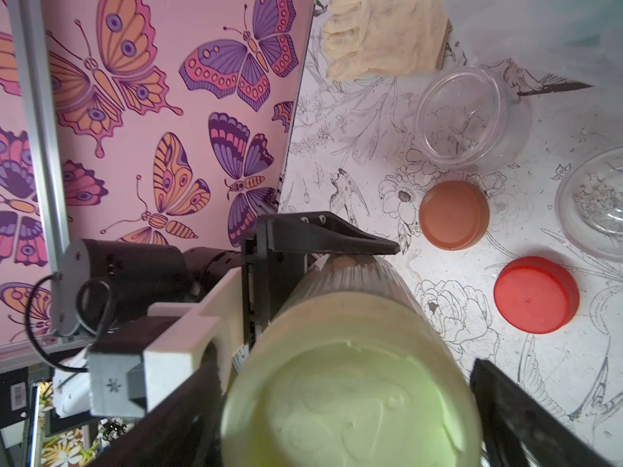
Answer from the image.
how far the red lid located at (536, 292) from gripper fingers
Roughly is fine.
0.25 metres.
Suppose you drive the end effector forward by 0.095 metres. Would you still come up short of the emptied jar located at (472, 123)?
Yes.
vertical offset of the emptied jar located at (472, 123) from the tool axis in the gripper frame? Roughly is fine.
Up: 0.06 metres.
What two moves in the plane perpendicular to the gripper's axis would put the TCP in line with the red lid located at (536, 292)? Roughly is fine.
Right: 0.19 metres; down: 0.08 metres.
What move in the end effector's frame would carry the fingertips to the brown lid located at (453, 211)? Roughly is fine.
Right: 0.13 metres; down: 0.04 metres; forward: 0.24 metres.
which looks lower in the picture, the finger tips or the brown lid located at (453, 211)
The finger tips.
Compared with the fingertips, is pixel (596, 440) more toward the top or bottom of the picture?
Bottom.
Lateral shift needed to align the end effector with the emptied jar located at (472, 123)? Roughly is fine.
Right: 0.11 metres.
